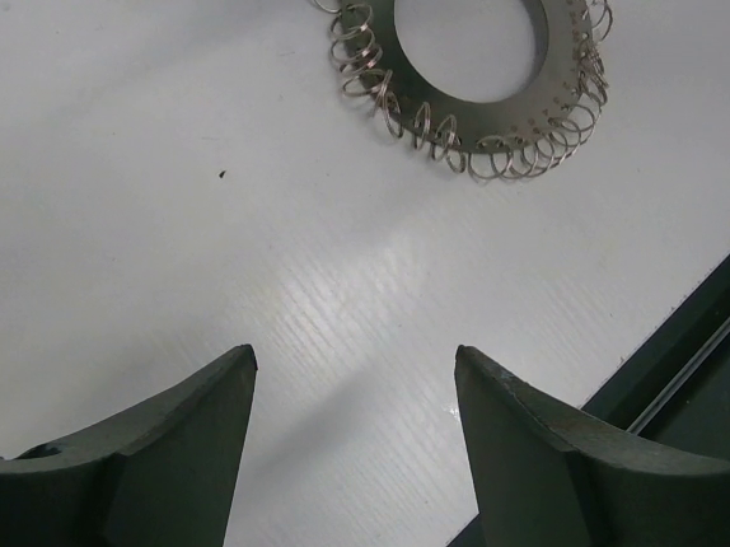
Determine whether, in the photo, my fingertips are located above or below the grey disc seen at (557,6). below
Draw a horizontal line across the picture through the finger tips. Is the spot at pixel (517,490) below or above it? below
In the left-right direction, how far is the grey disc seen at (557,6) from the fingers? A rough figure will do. 11 cm right
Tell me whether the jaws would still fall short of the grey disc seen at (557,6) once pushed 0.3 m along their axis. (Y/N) N
